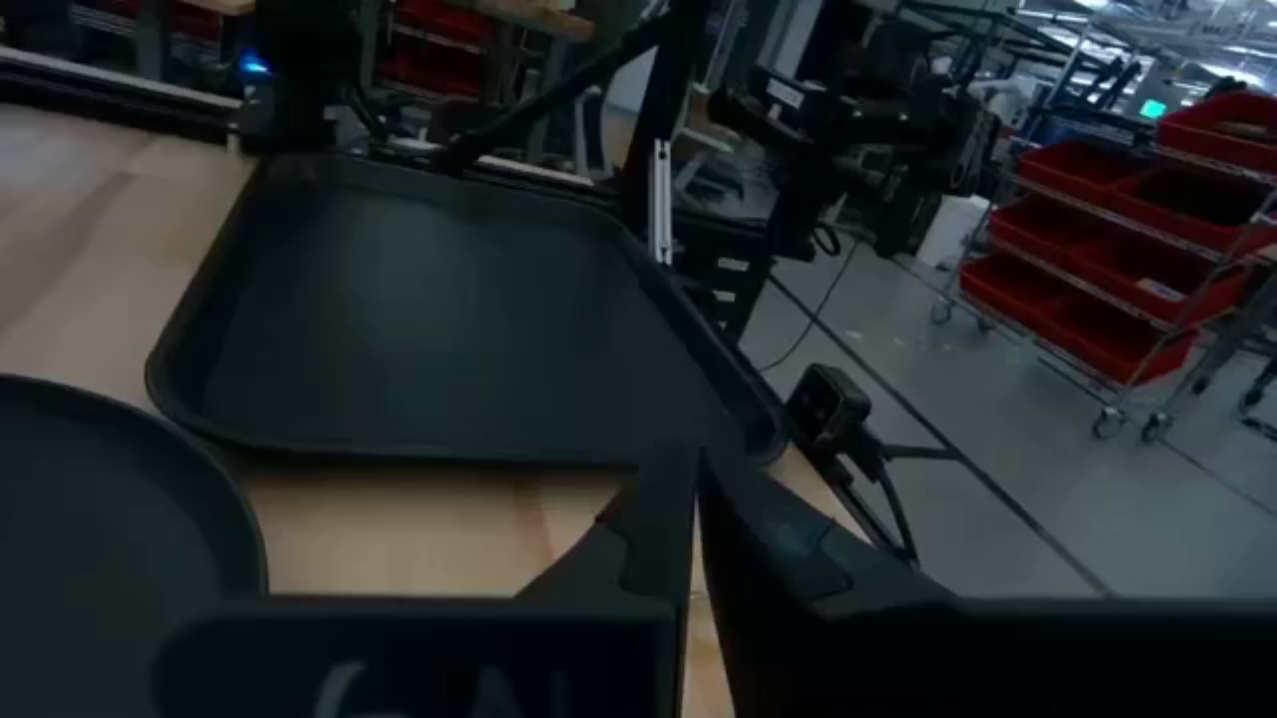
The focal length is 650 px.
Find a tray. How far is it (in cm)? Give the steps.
Pixel: (427, 316)
Edges: (182, 300), (703, 319)
Apparent size = √((703 - 182)² + (319 - 300)²) = 521 px
Real size ≈ 35.4 cm
Depth = focal length · real size / apparent size = 650 · 35.4 / 521 = 44.2 cm
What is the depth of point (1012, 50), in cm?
394.7
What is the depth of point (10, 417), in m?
0.243
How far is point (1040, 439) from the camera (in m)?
2.511
